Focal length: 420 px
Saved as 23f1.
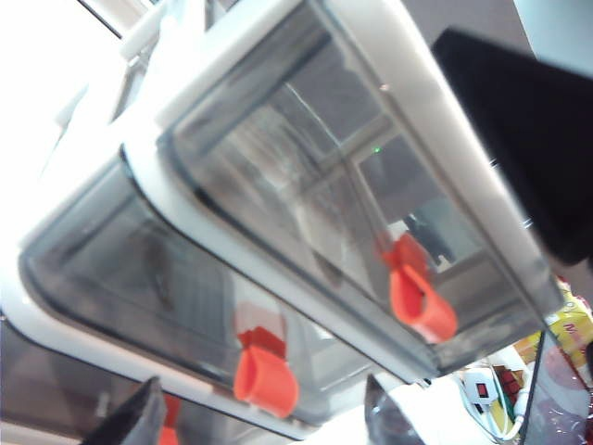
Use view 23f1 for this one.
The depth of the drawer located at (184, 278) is 4.1 inches.
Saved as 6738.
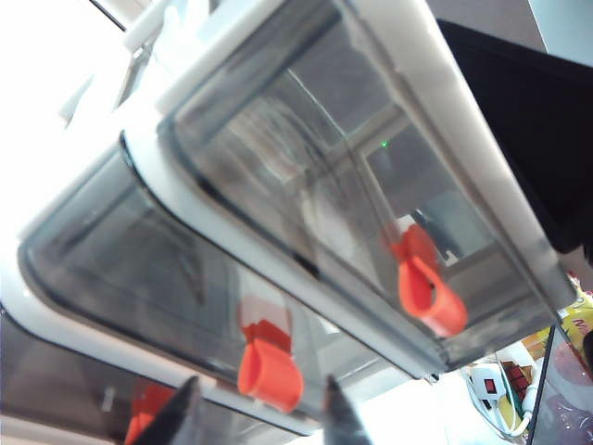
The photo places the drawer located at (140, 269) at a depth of 3.9 inches.
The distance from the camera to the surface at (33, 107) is 8.6 inches.
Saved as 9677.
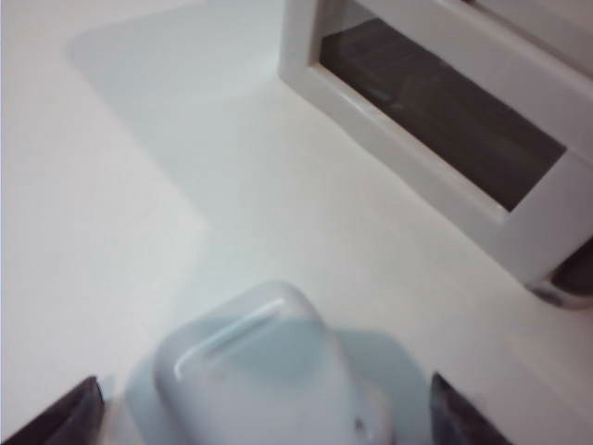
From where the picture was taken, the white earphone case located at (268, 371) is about 3.6 inches away.
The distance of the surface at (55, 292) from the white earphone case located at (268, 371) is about 2.7 inches.
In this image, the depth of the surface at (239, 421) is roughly 3.4 inches.
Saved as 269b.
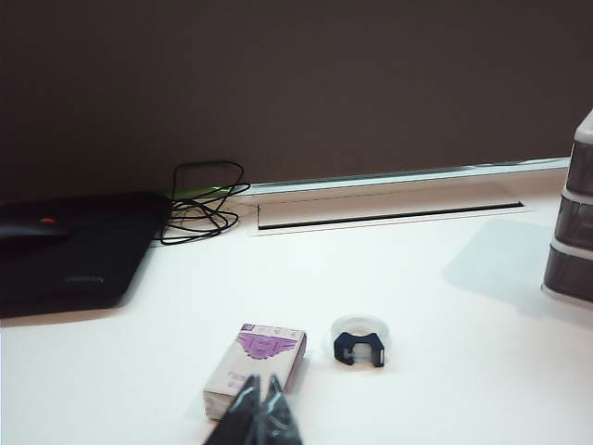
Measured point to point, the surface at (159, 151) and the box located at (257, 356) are 16.7 inches apart.
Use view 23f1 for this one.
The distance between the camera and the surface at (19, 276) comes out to 3.8 inches.
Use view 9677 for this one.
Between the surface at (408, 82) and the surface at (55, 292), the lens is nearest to the surface at (55, 292).
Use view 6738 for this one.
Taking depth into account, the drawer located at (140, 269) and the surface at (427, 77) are 2.9 inches apart.
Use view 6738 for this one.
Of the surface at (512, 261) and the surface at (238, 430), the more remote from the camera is the surface at (238, 430).
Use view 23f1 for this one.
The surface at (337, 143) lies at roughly 3.3 inches from the camera.
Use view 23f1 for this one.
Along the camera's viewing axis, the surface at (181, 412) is 5.4 inches out.
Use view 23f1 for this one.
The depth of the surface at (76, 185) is 3.6 inches.
